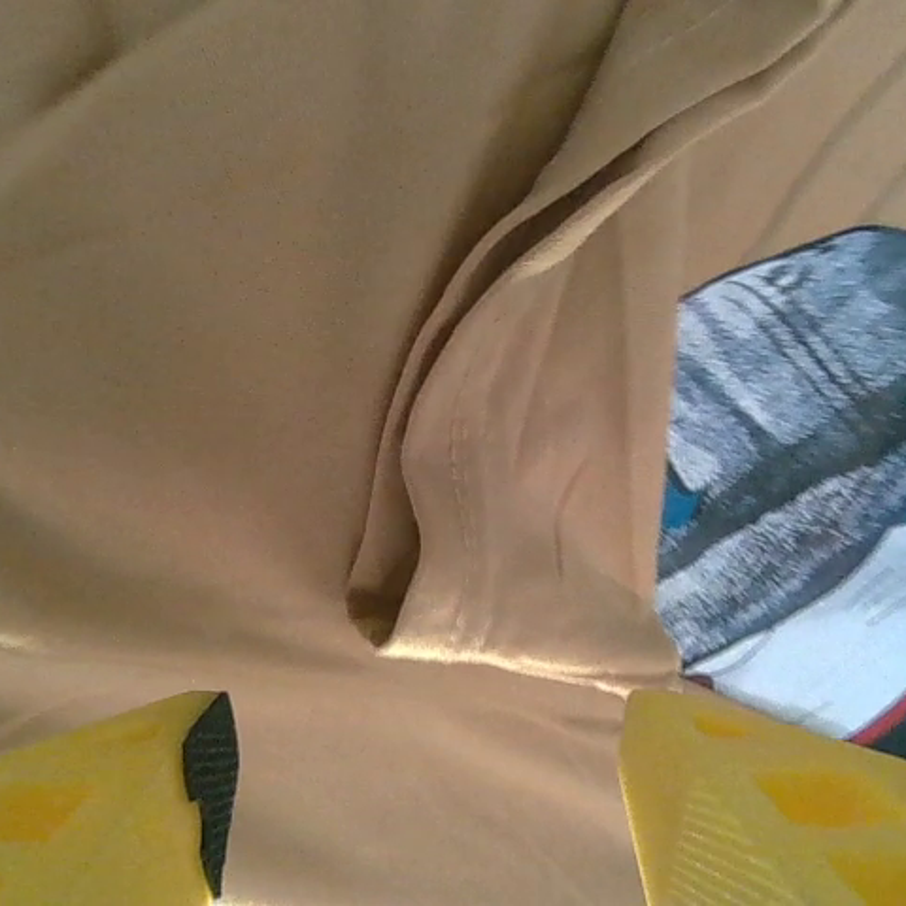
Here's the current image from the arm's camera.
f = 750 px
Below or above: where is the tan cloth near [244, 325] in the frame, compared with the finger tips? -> Above
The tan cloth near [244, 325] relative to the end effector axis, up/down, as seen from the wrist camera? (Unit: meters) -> 0.041 metres up
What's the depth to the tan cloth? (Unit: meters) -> 0.110 metres
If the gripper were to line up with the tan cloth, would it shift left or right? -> Left
